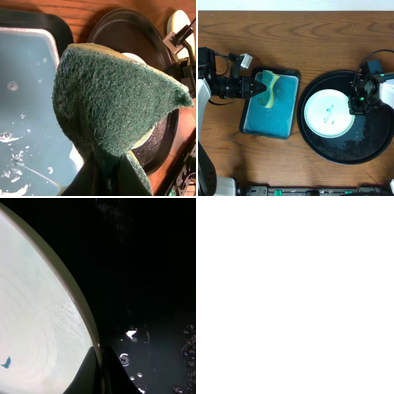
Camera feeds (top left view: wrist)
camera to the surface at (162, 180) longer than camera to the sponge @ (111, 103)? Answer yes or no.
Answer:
yes
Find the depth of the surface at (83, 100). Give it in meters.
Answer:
approximately 0.086 meters
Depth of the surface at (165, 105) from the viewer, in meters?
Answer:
approximately 0.085 meters
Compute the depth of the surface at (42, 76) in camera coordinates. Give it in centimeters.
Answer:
approximately 24.6 centimeters
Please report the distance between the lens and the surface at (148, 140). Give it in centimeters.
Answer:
approximately 41.2 centimeters
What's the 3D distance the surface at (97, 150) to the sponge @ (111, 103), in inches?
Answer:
approximately 0.9 inches
